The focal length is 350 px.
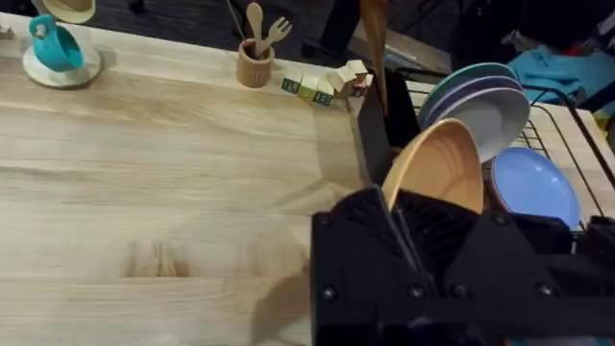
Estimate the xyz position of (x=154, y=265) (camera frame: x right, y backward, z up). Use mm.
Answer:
(-188, -437, -111)

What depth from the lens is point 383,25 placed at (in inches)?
18.82

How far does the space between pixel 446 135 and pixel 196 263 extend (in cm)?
35.1

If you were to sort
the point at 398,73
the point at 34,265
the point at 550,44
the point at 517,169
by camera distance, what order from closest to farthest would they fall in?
the point at 34,265, the point at 398,73, the point at 517,169, the point at 550,44

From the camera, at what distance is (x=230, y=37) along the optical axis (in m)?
1.899

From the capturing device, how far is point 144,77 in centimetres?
57.2

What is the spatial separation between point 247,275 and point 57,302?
0.214 metres

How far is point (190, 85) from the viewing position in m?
0.589

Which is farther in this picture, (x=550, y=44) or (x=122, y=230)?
(x=550, y=44)

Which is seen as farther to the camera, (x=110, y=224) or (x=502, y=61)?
(x=502, y=61)

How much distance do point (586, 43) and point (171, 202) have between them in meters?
2.545

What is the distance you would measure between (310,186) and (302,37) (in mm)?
1681

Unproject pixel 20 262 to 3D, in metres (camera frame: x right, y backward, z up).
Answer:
(-0.326, -0.401, -0.098)

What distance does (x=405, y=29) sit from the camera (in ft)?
7.489

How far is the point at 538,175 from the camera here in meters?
0.663

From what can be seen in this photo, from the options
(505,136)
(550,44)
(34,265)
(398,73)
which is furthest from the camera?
(550,44)

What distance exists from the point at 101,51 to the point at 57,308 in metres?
0.403

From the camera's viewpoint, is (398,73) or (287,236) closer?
(287,236)

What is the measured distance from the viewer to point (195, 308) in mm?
427

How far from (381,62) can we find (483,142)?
257 millimetres

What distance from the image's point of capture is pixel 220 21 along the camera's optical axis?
194.5 centimetres

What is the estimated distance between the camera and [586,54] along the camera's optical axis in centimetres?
203.6

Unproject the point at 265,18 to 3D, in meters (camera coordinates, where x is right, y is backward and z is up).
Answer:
(-0.227, -2.027, 0.915)
